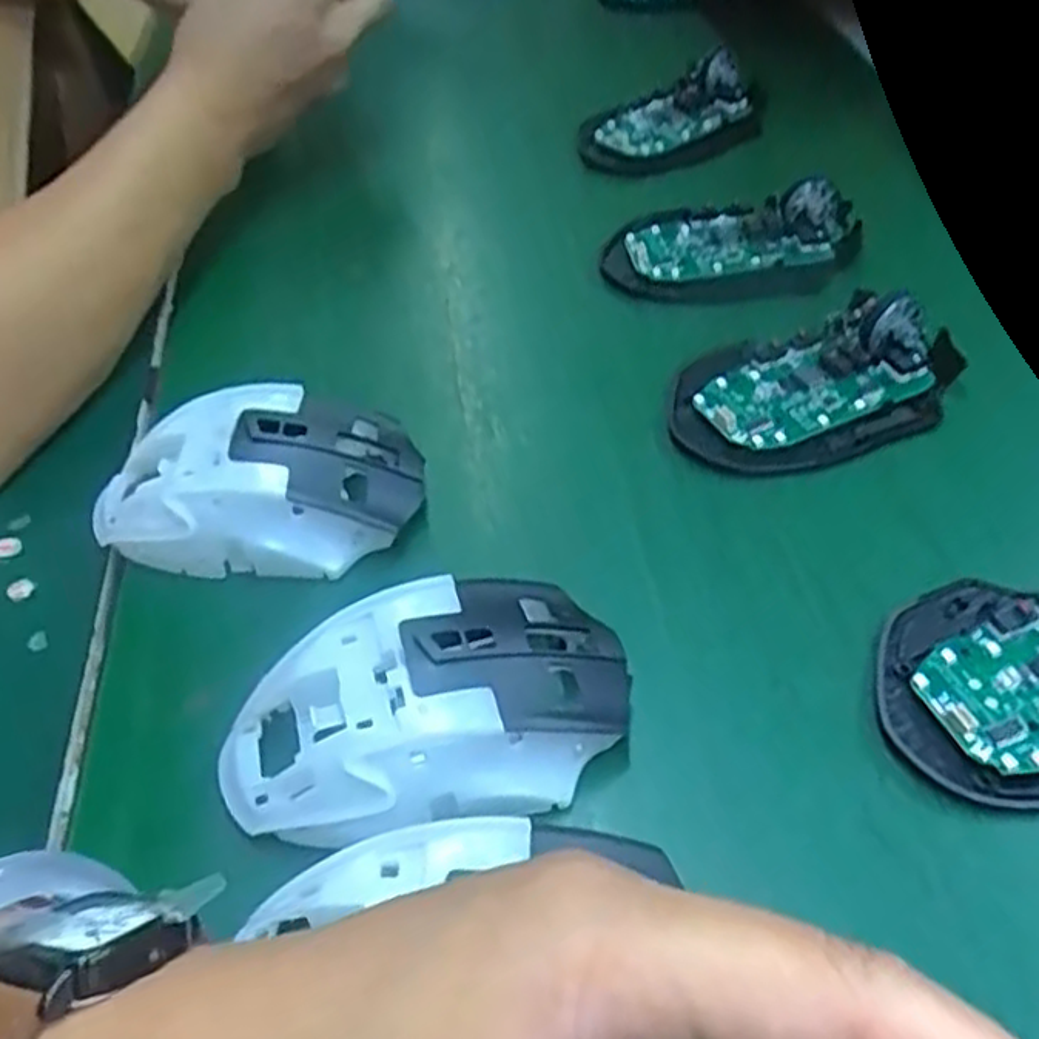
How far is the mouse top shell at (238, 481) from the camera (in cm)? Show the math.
Opposite edges: (96, 500), (424, 500)
Physical size ≈ 11.6 cm
Apparent size = 424 − 96 = 328 px
Focal length ≈ 970 px
Distance from the camera = focal length × physical size ÷ apparent size = 970 × 11.6 ÷ 328 = 34.3 cm
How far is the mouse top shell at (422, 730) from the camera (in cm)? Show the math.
Opposite edges: (219, 752), (630, 681)
Physical size ≈ 11.8 cm
Apparent size = √((630 − 219)² + (752 − 681)²) = 417 px
Distance from the camera = focal length × physical size ÷ apparent size = 970 × 11.8 ÷ 417 = 27.4 cm
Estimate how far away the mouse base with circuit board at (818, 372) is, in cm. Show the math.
Opposite edges: (678, 449), (950, 335)
Physical size ≈ 11.3 cm
Apparent size = √((950 − 678)² + (449 − 335)²) = 295 px
Distance from the camera = focal length × physical size ÷ apparent size = 970 × 11.3 ÷ 295 = 37.2 cm
